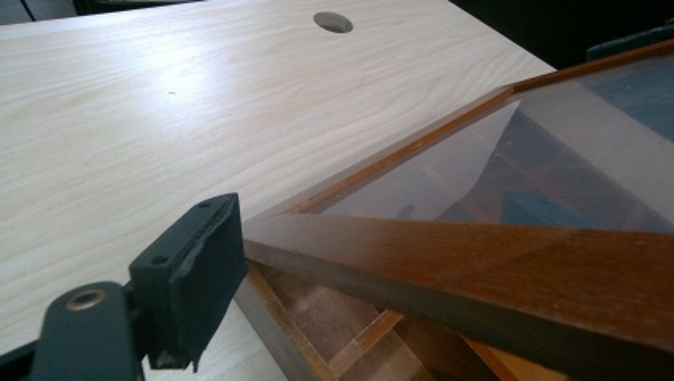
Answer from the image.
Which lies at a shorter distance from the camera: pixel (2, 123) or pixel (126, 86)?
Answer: Out of pixel (2, 123) and pixel (126, 86), closest to the camera is pixel (2, 123).
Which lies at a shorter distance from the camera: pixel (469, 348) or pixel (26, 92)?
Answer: Out of pixel (469, 348) and pixel (26, 92), closest to the camera is pixel (469, 348).
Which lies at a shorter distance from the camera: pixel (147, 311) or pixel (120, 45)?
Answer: Out of pixel (147, 311) and pixel (120, 45), closest to the camera is pixel (147, 311).
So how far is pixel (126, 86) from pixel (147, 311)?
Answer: The distance of pixel (126, 86) from pixel (147, 311) is about 10.8 inches.
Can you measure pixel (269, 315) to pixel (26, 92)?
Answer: The distance separating pixel (269, 315) and pixel (26, 92) is roughly 10.1 inches.
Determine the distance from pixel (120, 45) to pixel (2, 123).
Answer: The estimated distance from pixel (2, 123) to pixel (120, 45) is 4.6 inches.
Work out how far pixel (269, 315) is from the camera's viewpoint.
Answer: Along the camera's viewing axis, pixel (269, 315) is 5.9 inches out.
